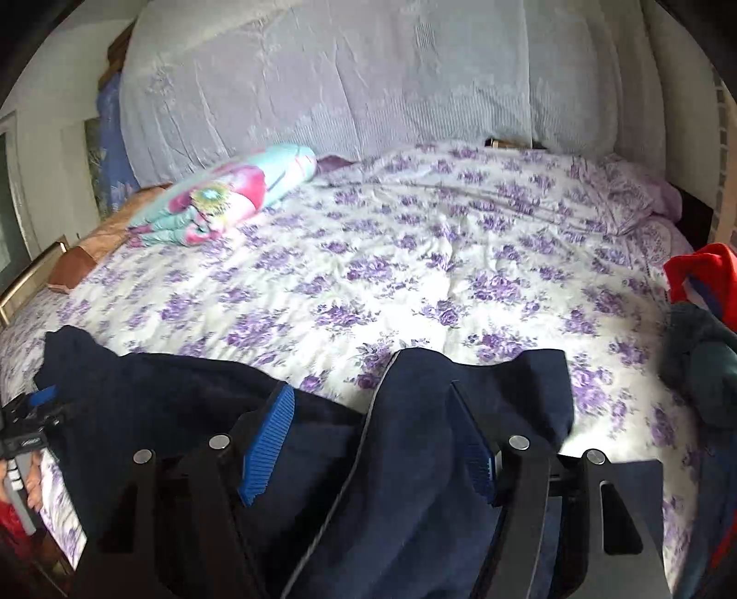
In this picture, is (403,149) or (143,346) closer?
(143,346)

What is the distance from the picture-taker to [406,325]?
0.272m

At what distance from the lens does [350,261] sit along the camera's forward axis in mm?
379

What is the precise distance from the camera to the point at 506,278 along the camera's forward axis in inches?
12.64

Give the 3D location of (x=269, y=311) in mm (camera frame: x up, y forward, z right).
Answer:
(2, 309, -115)

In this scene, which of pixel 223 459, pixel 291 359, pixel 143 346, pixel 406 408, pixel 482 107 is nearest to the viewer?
pixel 223 459

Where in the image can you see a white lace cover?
[368, 78]

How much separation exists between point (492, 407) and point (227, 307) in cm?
31.3

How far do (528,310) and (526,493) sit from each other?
26.6 cm

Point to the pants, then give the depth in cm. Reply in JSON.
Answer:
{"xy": [414, 460], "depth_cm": 12.1}

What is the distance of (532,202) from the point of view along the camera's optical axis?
46.0 cm

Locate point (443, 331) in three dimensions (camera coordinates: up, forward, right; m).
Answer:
(-0.017, 0.263, 0.069)

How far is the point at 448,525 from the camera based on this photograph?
9.6 cm

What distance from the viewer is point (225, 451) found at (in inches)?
2.58

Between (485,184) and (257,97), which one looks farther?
(257,97)

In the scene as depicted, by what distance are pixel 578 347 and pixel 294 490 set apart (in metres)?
0.272

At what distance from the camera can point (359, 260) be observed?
378mm

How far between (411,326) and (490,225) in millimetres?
288

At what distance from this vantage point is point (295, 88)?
590 mm
